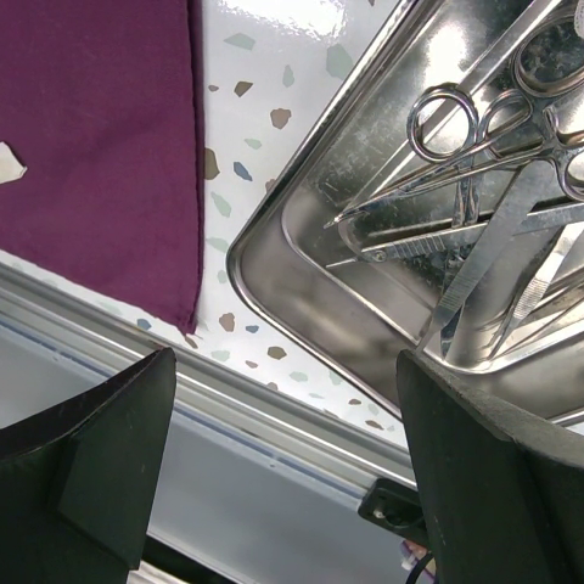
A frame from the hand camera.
Should the camera pan right to bring the cloth at pixel (86, 85) to the centre of the shot?
A: no B: yes
Answer: A
After exchanging the two side halves of this picture, would the left half contain the part of the cloth at pixel (86, 85)?
A: no B: yes
Answer: A
